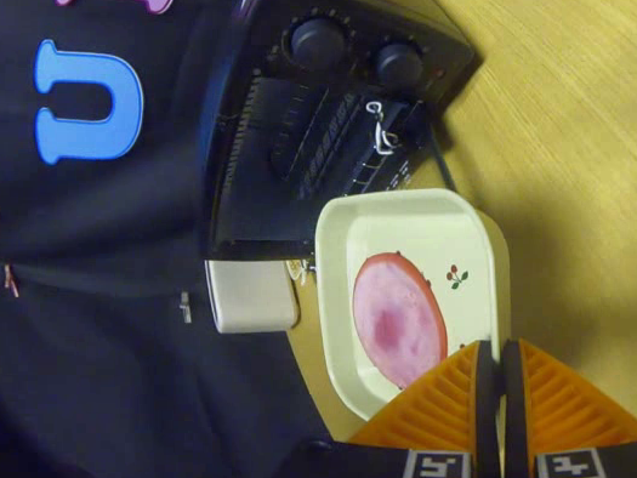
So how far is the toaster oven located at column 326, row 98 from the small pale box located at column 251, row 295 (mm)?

roughly 473 millimeters

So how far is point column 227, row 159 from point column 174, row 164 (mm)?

roughly 648 millimeters

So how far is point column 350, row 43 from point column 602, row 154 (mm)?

roughly 188 millimeters

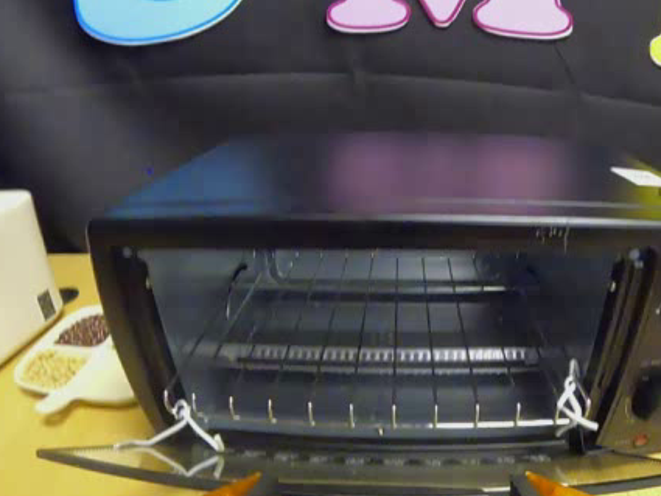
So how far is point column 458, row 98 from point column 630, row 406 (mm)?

roughly 537 millimeters

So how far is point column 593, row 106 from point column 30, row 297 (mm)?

roughly 753 millimeters

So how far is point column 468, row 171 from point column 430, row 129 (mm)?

roughly 423 millimeters

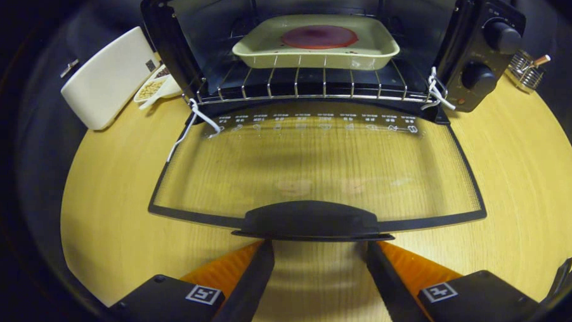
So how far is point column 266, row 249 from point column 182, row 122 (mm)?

roughly 194 millimeters

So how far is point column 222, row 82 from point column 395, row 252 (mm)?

roughly 234 millimeters

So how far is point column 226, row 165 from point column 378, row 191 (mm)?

roughly 145 millimeters

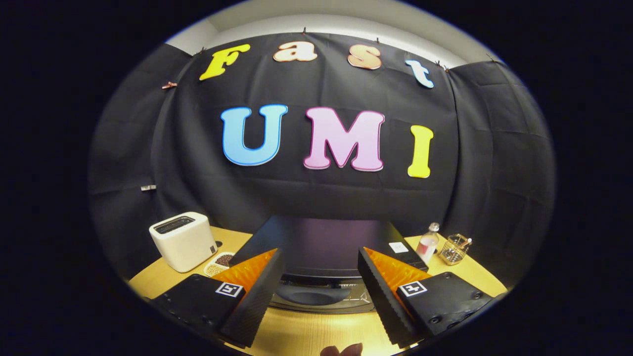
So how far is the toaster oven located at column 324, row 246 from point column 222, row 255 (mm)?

roughly 352 millimeters

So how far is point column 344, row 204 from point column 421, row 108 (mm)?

roughly 684 millimeters

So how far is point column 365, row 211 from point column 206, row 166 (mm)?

roughly 754 millimeters

